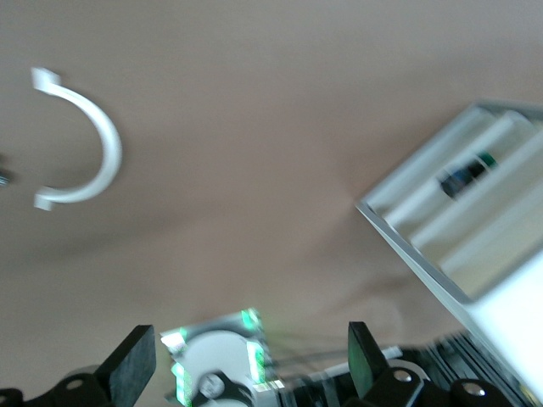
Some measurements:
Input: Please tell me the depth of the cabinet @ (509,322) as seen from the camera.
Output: I'd say 353 mm.
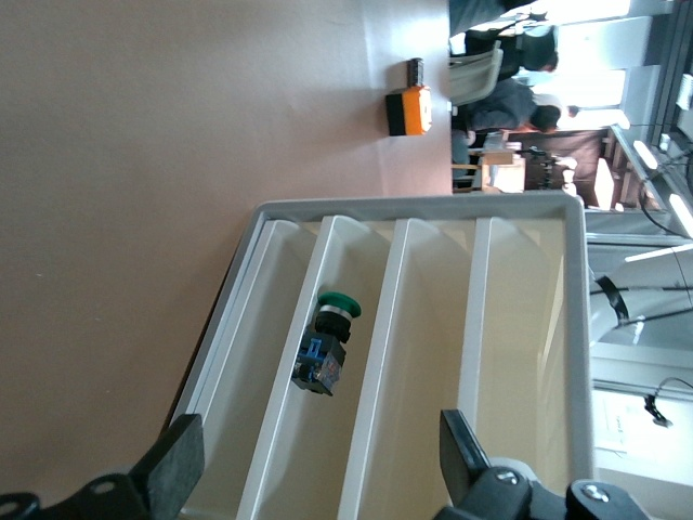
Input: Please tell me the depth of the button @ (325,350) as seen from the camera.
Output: I'd say 323 mm.
